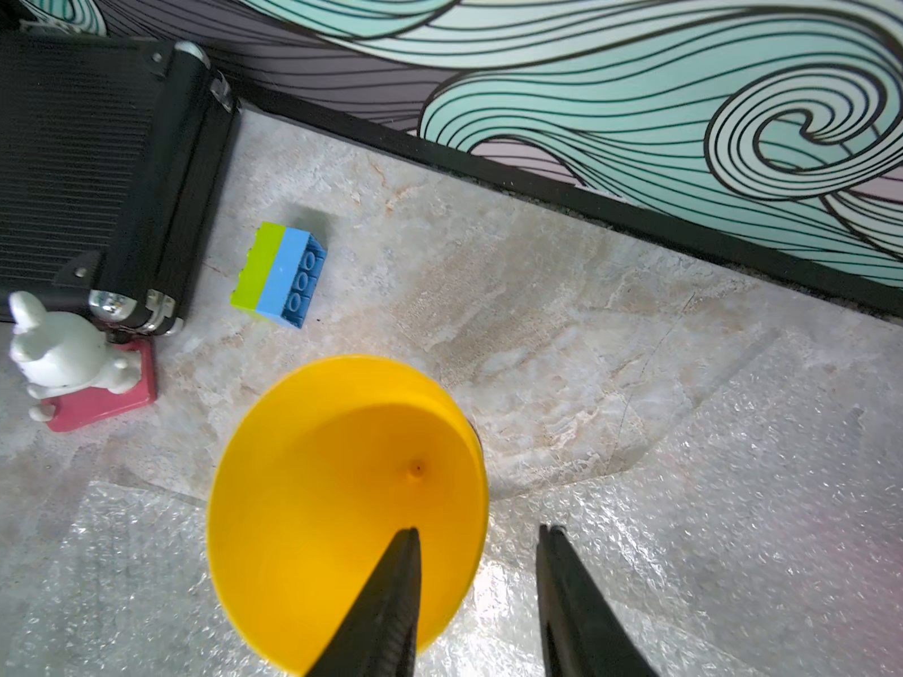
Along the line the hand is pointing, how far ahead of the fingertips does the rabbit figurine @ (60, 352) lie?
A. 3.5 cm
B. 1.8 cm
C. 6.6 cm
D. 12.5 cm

D

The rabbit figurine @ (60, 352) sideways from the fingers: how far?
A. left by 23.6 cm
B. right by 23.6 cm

A

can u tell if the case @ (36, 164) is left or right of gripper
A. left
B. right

A

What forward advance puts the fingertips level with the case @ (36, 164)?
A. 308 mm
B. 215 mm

B

